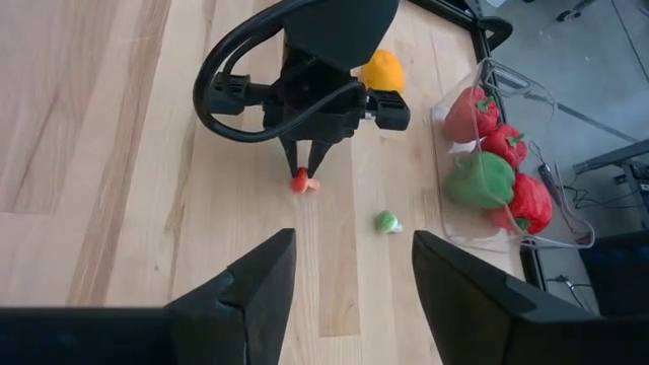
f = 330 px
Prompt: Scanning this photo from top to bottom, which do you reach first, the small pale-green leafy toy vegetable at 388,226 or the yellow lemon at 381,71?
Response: The yellow lemon

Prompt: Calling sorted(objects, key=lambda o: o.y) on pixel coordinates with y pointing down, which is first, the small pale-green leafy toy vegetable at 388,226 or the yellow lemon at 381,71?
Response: The yellow lemon

